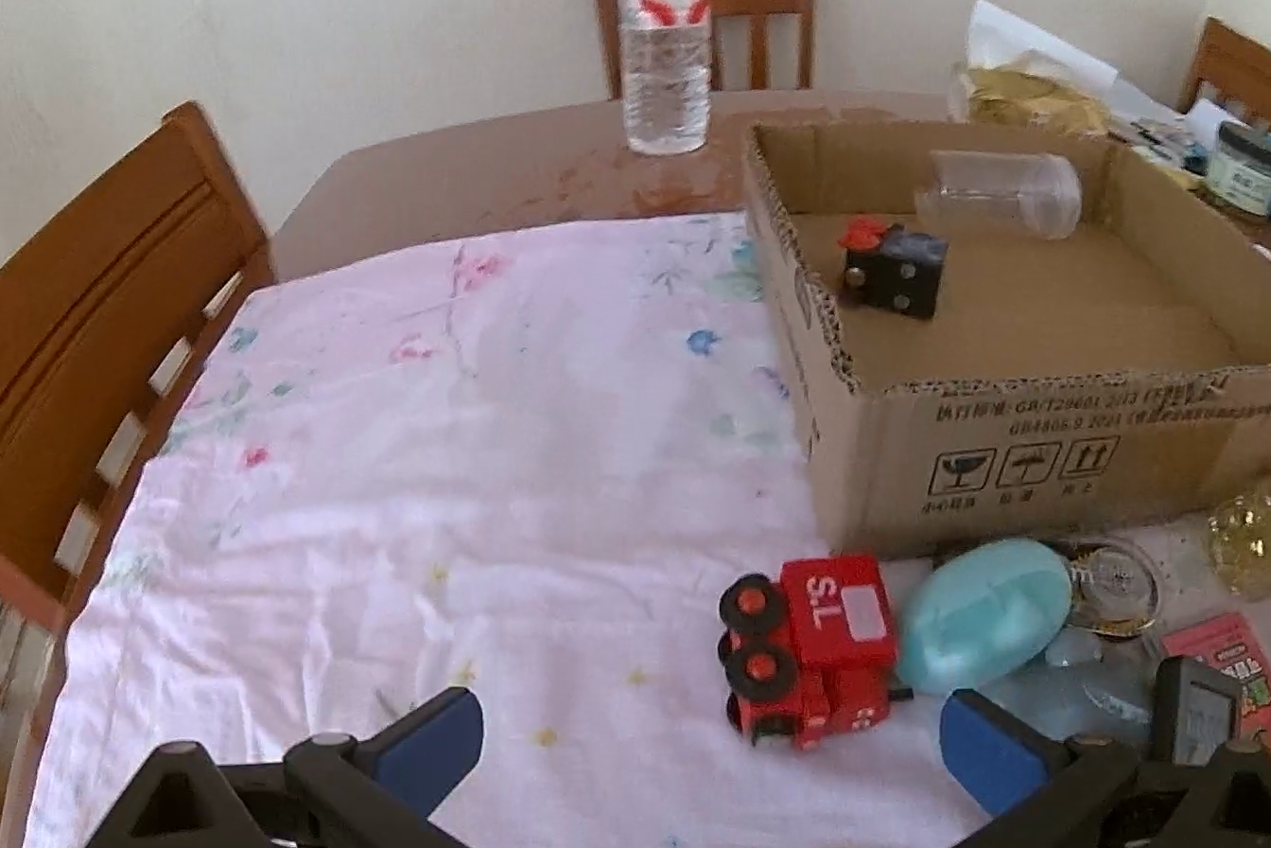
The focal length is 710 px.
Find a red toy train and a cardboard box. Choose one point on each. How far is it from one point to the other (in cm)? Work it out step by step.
Red toy train: pixel (806, 645), depth ~ 18.8 cm
Cardboard box: pixel (1105, 377), depth ~ 18.1 cm
Difference across the image ~ 11.8 cm
Depth difference = 18.8 - 18.1 = 0.7 cm
Total distance = sqrt(difference across the image**2 + depth difference**2) = sqrt(11.8**2 + 0.7**2) = 11.8 cm
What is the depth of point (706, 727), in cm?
20.2
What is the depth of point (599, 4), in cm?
92.5
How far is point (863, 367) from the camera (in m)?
0.276
